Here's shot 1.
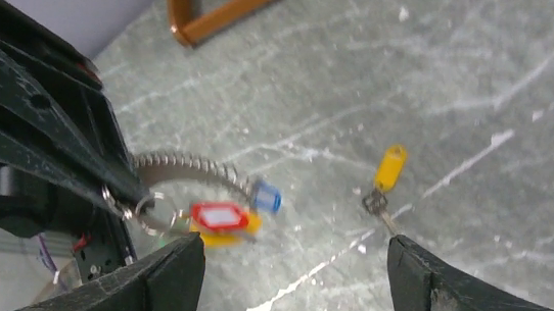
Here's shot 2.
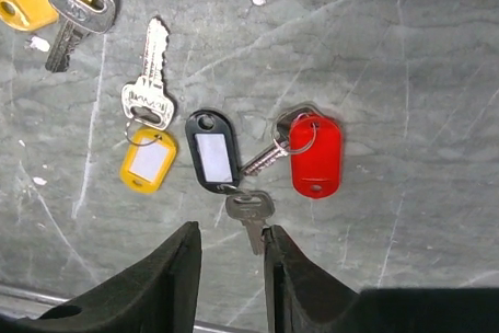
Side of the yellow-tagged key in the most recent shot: left.
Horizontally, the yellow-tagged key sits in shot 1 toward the right.
